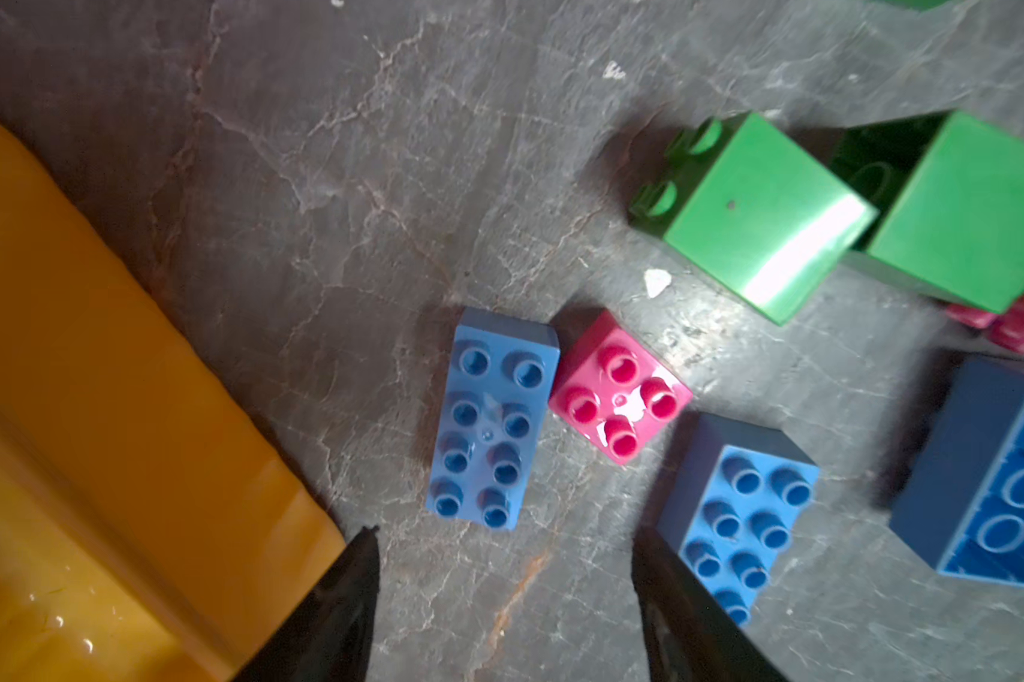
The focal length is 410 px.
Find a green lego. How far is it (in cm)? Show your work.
Location: (748, 206)
Opposite edges: (668, 148), (828, 273)
Apparent span = sqrt((828 - 668)^2 + (273 - 148)^2) = 203 px
True span ≈ 4.9 cm
Distance from the camera = focal length * true span / apparent span = 410 * 4.9 / 203 = 9.9 cm
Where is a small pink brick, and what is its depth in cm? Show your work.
Location: (616, 395)
Opposite edges: (576, 430), (650, 353)
Apparent span = sqrt((650 - 576)^2 + (430 - 353)^2) = 107 px
True span ≈ 3.1 cm
Distance from the camera = focal length * true span / apparent span = 410 * 3.1 / 107 = 11.9 cm
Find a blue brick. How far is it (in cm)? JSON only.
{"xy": [744, 480], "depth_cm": 12.9}
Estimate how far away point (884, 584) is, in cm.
16.1
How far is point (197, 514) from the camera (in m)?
0.11
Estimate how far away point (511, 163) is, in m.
0.12
